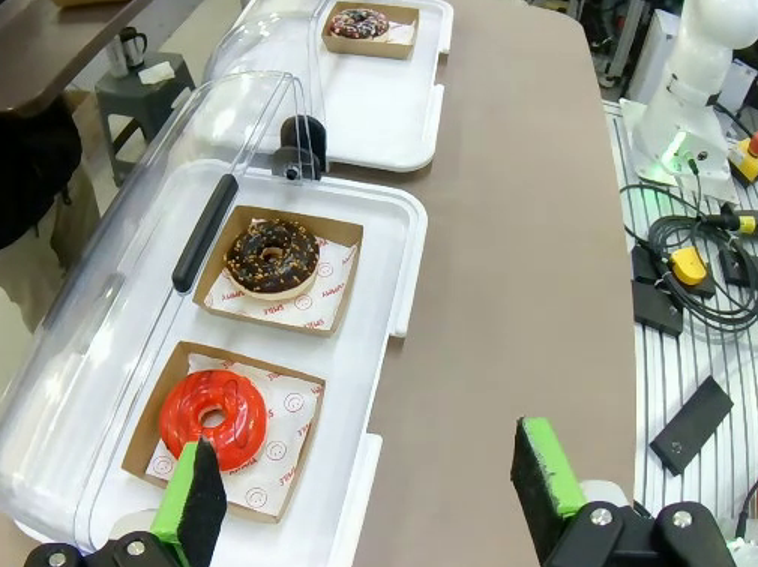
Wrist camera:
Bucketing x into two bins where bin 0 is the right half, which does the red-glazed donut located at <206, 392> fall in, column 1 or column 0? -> column 1
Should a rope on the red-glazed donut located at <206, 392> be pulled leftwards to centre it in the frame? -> no
